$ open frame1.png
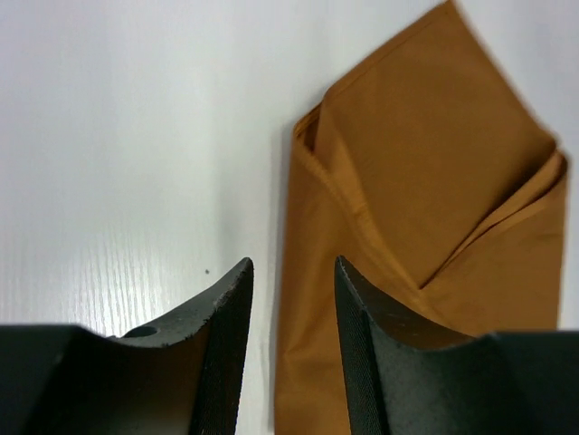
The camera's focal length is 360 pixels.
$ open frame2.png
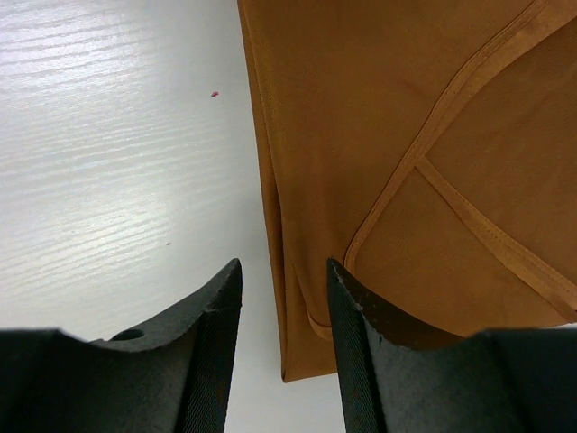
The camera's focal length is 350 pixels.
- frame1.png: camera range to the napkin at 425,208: 0.28m.
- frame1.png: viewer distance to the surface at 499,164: 0.30m.
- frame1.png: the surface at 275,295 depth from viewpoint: 0.25m.
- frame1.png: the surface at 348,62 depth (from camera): 0.27m.
